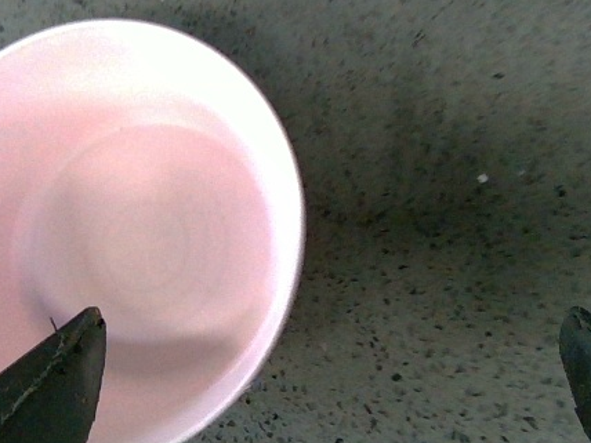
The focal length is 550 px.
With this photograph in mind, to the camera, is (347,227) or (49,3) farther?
(49,3)

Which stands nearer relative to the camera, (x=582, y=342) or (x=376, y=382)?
(x=582, y=342)

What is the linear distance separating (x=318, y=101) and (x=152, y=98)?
2.11 inches

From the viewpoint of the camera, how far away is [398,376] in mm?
165

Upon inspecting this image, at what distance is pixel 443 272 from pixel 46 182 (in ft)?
0.438

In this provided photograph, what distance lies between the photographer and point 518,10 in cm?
17.6

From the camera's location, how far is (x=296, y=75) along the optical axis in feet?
0.599

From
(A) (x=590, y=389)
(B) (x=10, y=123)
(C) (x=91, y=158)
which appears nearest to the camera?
(A) (x=590, y=389)

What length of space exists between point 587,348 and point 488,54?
0.367 feet

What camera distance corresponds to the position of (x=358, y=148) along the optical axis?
6.94 inches

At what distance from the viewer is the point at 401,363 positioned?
0.165 meters

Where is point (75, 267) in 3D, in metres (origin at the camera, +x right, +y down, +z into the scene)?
(-0.073, 0.015, 0.182)

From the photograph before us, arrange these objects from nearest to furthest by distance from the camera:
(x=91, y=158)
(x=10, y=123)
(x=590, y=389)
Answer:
(x=590, y=389) → (x=10, y=123) → (x=91, y=158)

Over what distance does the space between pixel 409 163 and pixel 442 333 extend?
2.08 inches

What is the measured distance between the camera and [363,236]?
0.565 ft

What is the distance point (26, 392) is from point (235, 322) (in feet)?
0.327

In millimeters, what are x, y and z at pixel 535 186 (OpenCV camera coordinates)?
(73, -11, 168)

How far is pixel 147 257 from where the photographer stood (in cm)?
18.0

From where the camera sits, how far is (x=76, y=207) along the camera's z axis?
185 millimetres

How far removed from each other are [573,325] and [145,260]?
12.8 centimetres

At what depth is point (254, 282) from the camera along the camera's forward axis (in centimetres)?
17.4

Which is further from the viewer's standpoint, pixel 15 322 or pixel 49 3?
pixel 49 3

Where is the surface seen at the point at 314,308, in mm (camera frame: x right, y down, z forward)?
(6, 27, 171)
